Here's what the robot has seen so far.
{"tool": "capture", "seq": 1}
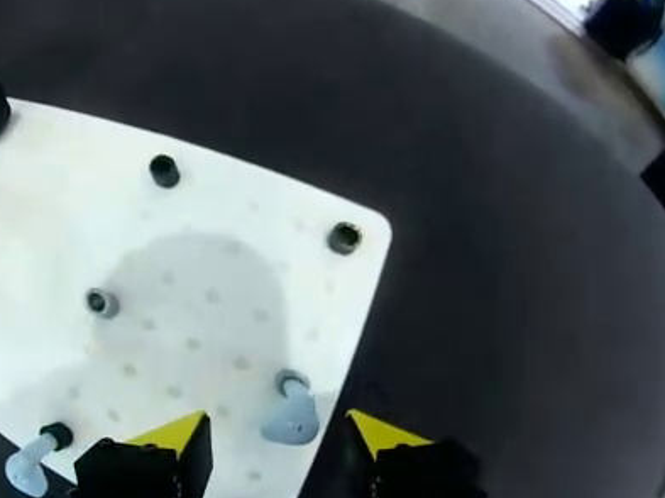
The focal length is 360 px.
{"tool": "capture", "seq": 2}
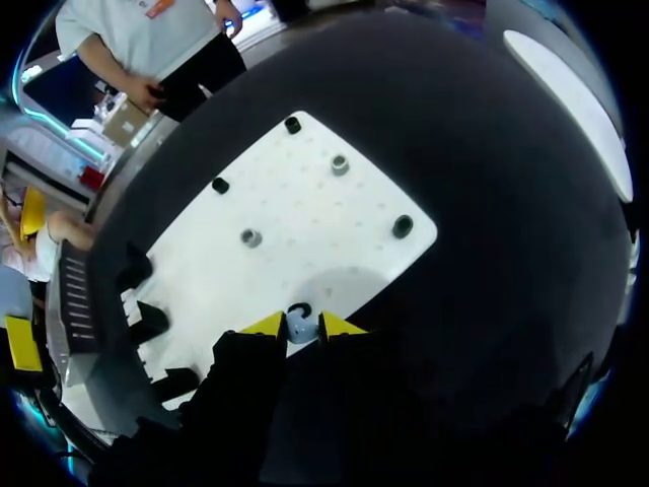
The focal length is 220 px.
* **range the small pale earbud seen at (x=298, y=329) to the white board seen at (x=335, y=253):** 5.1 centimeters.
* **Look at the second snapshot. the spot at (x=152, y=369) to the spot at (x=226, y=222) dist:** 18.1 centimeters.
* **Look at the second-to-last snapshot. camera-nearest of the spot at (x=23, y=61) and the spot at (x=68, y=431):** The spot at (x=68, y=431).
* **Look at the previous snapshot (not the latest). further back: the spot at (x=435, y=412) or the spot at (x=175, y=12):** The spot at (x=175, y=12).
